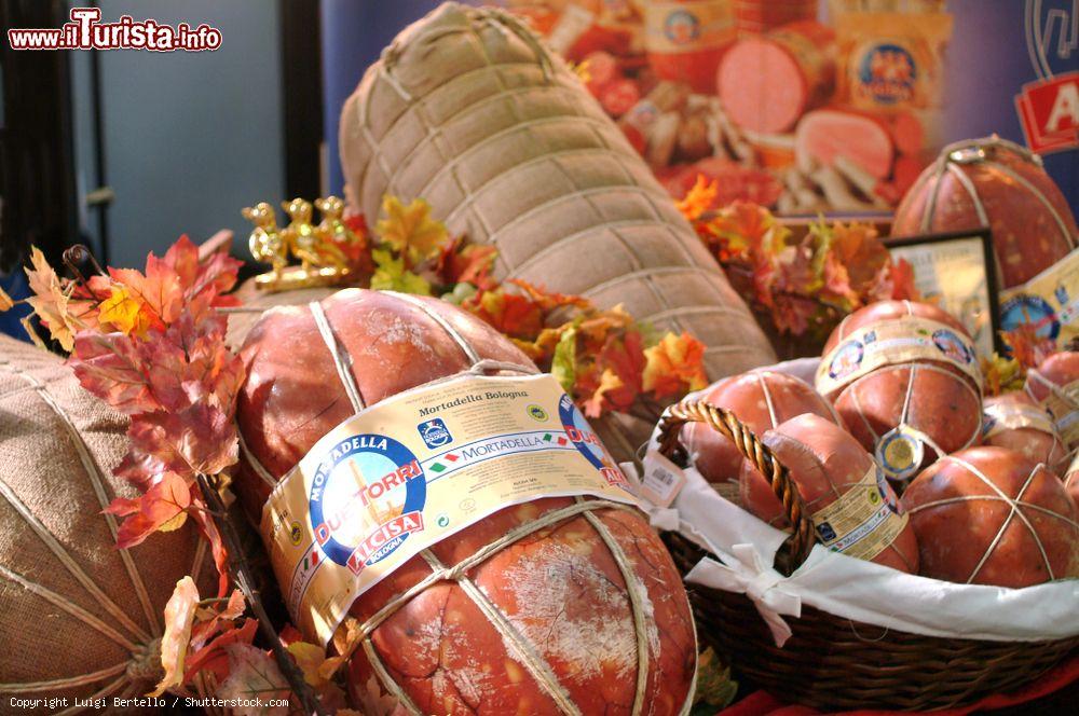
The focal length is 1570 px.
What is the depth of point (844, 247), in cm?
216.7
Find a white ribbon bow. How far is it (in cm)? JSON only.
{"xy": [751, 587], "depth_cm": 144.5}
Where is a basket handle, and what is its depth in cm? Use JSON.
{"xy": [756, 458], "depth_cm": 140.3}
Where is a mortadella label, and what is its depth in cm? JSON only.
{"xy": [423, 482], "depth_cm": 127.6}
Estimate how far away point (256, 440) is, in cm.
134.1
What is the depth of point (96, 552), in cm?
129.8
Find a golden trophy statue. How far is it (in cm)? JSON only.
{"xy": [300, 244], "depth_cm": 201.5}
